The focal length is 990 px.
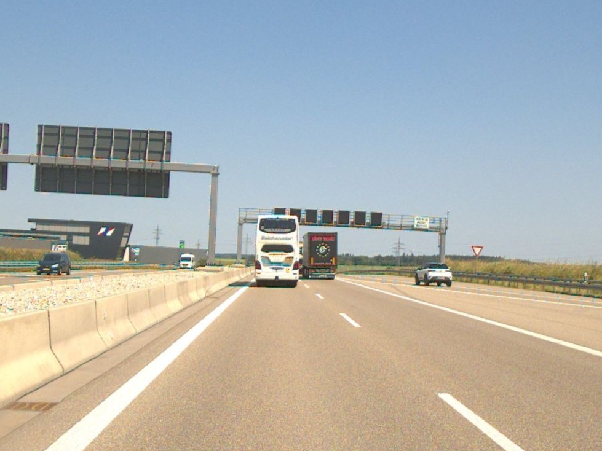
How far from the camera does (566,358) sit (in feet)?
54.3

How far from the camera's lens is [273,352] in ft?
55.3

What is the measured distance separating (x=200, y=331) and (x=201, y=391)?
10198mm

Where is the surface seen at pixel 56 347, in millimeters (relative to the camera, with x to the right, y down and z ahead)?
(-3215, 1526, 12972)

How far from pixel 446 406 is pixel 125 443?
4010 millimetres

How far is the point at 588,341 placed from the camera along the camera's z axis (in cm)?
2063

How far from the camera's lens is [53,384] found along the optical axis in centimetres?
1207

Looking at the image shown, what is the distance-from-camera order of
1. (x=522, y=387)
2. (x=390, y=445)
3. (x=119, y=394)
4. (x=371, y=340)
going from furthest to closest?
(x=371, y=340)
(x=522, y=387)
(x=119, y=394)
(x=390, y=445)

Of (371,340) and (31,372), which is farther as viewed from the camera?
(371,340)

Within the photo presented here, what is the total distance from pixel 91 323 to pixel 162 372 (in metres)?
2.42

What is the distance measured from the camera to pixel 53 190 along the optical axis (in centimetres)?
6537

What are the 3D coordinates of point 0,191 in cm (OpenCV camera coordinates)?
(-1974, -213, 6522)

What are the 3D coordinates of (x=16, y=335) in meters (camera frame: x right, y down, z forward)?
(-3.19, 1.18, 11.07)

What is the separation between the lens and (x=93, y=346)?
1533 cm

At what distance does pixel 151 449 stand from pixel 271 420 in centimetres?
179

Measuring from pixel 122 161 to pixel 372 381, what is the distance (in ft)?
178

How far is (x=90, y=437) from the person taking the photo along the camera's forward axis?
859 centimetres

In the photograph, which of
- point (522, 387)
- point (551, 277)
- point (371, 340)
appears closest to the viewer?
point (522, 387)

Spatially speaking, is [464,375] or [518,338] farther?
[518,338]

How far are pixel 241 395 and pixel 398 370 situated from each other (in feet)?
12.0

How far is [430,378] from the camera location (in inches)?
535

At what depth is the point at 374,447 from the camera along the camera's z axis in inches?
332

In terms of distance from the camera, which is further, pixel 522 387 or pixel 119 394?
pixel 522 387
